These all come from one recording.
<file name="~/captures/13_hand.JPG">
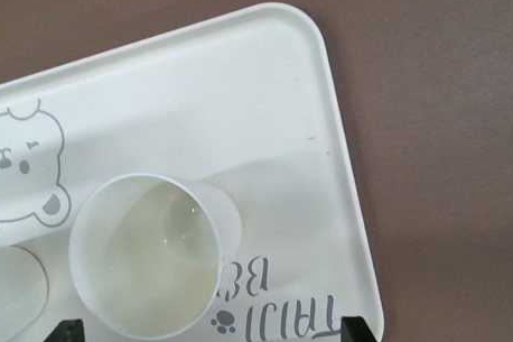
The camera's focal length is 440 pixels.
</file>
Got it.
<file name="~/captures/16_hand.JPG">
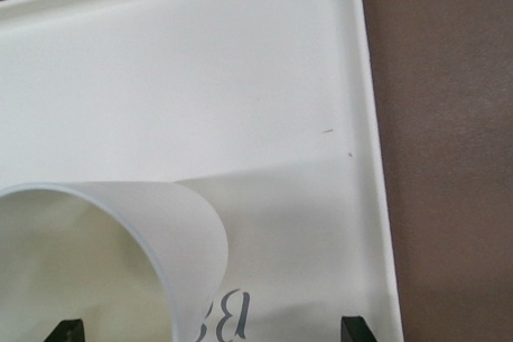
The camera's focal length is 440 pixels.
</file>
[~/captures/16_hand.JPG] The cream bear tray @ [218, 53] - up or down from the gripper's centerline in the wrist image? up
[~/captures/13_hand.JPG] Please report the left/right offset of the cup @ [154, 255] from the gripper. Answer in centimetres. 4.0 cm left
